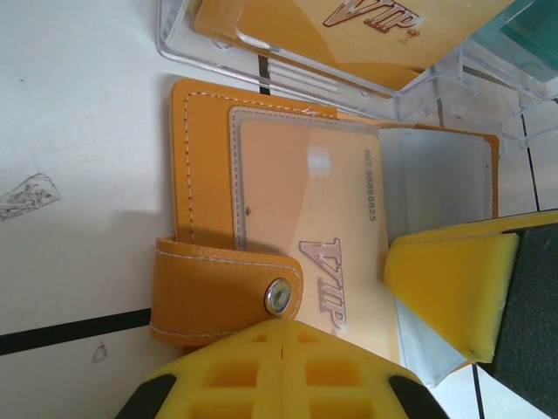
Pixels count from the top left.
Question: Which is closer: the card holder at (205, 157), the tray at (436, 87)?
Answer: The card holder.

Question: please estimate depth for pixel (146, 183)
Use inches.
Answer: 3.4 inches.

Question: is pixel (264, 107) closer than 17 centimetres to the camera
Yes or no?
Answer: Yes.

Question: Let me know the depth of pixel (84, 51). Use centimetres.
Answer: 8.3 centimetres.

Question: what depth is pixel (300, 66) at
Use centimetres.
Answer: 11.8 centimetres.

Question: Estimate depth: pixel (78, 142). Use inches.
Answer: 3.2 inches.

